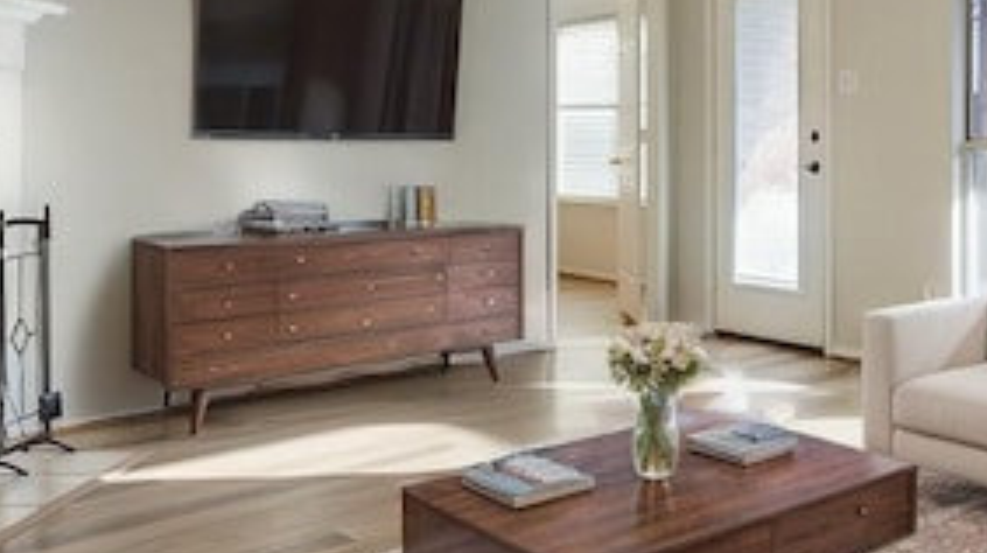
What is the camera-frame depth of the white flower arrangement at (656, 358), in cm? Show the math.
Opposite edges: (606, 358), (708, 358)
Physical size parallel to the image plane ~ 23.0 cm
Apparent size = 708 - 606 = 102 px
Focal length ~ 1100 px
Distance = focal length * physical size / apparent size = 1100 * 23.0 / 102 = 248.0 cm
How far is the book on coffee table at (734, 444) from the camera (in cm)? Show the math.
Opposite edges: (686, 444), (797, 444)
Physical size parallel to the image plane ~ 27.8 cm
Apparent size = 797 - 686 = 111 px
Distance = focal length * physical size / apparent size = 1100 * 27.8 / 111 = 275.5 cm
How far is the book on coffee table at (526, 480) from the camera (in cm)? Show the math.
Opposite edges: (459, 476), (594, 484)
Physical size parallel to the image plane ~ 29.9 cm
Apparent size = sqrt((594 - 459)**2 + (484 - 476)**2) = 135 px
Distance = focal length * physical size / apparent size = 1100 * 29.9 / 135 = 243.6 cm
